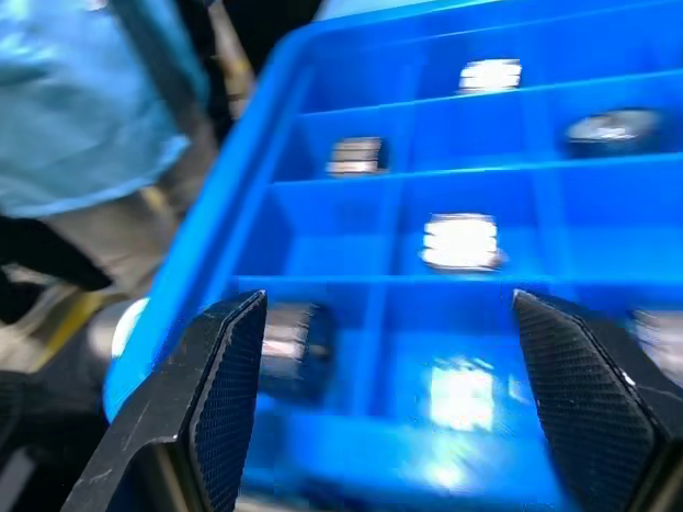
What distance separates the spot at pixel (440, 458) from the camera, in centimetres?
8.8cm
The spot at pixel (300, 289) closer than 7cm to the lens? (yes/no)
No
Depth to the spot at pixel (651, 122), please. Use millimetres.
155mm
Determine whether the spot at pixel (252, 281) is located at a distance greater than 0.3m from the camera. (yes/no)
No
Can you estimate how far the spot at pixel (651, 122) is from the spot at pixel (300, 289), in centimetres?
13.9cm
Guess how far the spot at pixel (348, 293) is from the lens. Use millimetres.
142mm
